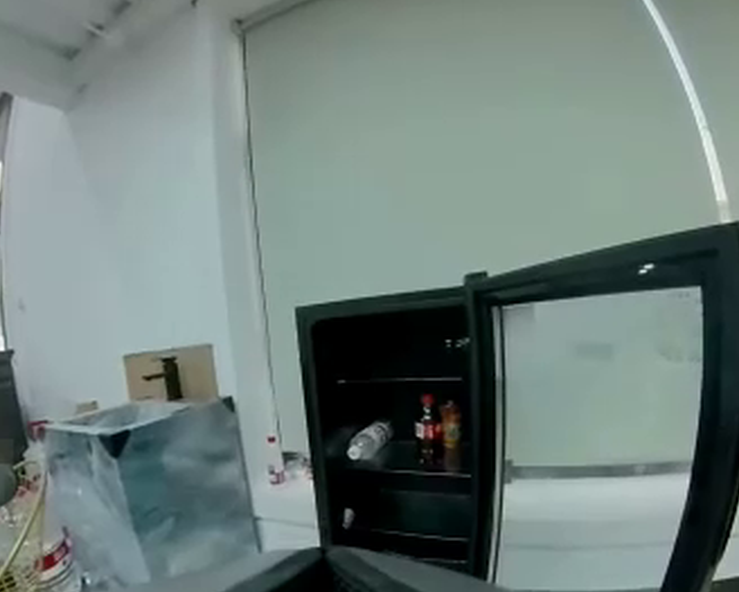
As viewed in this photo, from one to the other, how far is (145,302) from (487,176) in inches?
57.66

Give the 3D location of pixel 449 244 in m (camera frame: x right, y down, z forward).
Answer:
(0.277, -0.184, 1.207)

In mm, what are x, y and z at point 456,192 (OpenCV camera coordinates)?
(301, -366, 1207)

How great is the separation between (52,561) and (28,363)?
1750mm

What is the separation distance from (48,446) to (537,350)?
144.8 cm

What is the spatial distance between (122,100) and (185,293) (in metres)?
1.193

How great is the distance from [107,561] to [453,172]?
5.899ft

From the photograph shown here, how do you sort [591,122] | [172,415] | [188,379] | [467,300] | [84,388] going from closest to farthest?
[467,300] → [172,415] → [591,122] → [188,379] → [84,388]

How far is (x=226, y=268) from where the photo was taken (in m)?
1.237

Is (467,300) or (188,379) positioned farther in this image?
(188,379)

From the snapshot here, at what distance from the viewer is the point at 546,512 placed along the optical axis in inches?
21.04

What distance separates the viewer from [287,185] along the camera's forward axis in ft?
4.581

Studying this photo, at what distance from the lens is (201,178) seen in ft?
4.196

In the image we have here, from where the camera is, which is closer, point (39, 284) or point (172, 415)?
point (172, 415)

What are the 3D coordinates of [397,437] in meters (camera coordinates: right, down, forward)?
(0.090, 0.414, 0.941)

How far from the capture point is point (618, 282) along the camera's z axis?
32.7 cm

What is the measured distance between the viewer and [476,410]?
0.527 m

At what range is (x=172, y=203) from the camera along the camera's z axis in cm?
132.3

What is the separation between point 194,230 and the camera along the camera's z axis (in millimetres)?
1276

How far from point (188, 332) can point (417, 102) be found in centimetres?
124.9

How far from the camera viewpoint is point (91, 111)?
158.1cm

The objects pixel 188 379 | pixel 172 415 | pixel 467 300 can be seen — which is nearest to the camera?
pixel 467 300

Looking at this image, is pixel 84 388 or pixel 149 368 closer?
pixel 149 368
